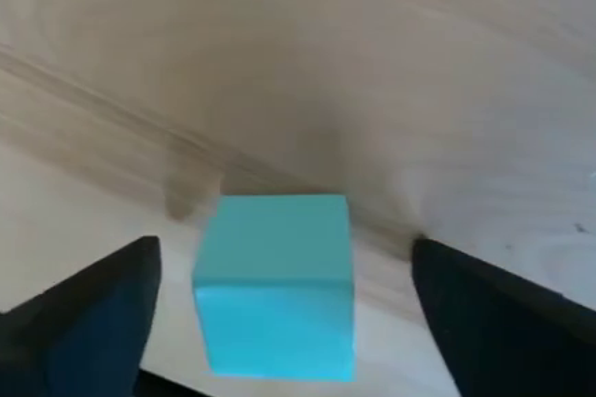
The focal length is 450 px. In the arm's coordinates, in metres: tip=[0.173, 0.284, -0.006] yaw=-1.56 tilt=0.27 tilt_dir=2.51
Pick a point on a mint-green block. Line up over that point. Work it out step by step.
Mint-green block: pixel (273, 285)
Where the gripper would land: (294, 251)
Offset right in the image ≈ -0.002 m
Offset up in the image ≈ 0.015 m, after correcting for the viewing angle (in raw pixels, the point is below the landing spot)
Image right, in the arm's axes = (cos(yaw), sin(yaw)) = (cos(-1.56), sin(-1.56)) = (0.011, -1.000)
Image up, in the arm's axes = (-sin(yaw), cos(yaw)) = (1.000, 0.011)
Move = offset right * image right + offset up * image up = -0.002 * (0.011, -1.000) + 0.015 * (1.000, 0.011) = (0.015, 0.002) m
Target = tip + move = (0.173, 0.284) + (0.015, 0.002) = (0.188, 0.286) m
Length of the move = sqrt(0.015^2 + 0.002^2) = 0.015 m
Lined up already (within 0.02 m)? 0.015 < 0.02, so yes
